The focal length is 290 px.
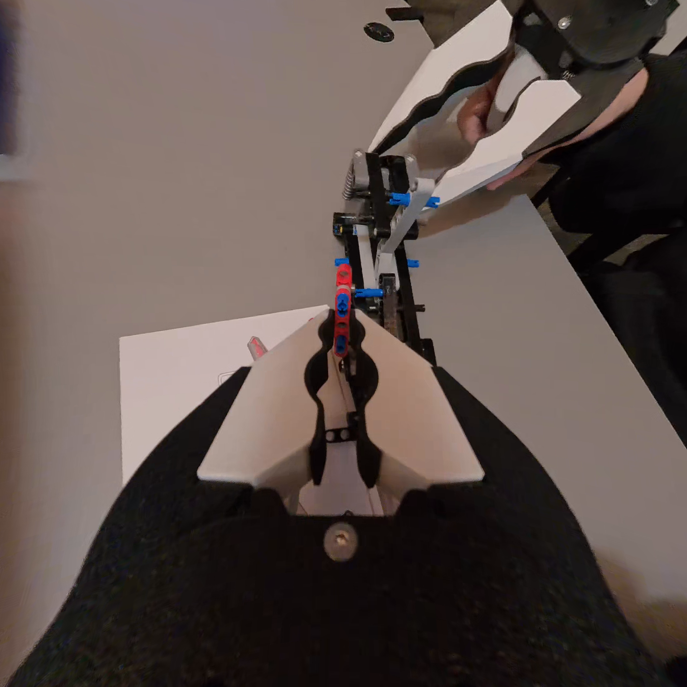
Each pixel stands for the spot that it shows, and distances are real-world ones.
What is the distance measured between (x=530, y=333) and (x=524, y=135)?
0.132 metres

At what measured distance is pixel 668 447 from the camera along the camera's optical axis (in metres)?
0.208

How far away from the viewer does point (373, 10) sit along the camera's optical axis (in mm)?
342

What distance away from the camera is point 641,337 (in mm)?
280

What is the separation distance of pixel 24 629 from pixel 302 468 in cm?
16.6

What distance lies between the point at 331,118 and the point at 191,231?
17.3 centimetres

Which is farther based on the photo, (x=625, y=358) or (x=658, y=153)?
(x=658, y=153)

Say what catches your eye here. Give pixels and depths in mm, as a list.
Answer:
- red beam (342, 297): 135 mm
- grey beam (409, 212): 141 mm
- long black Lego chassis (375, 208): 156 mm
- white instruction booklet (186, 364): 171 mm

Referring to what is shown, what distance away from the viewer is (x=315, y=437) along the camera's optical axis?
0.073m

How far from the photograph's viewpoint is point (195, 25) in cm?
27.9

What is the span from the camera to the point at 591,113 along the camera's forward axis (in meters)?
0.158

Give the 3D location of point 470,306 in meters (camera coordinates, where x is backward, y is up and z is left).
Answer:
(-0.222, 0.028, -0.098)

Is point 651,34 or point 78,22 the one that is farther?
point 78,22

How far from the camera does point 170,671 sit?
3.7cm

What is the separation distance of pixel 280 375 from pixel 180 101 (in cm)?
28.5

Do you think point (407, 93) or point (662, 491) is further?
point (662, 491)

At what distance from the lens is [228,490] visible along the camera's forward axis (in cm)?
6.1

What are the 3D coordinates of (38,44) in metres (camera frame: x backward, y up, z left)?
(-0.236, 0.245, 0.249)
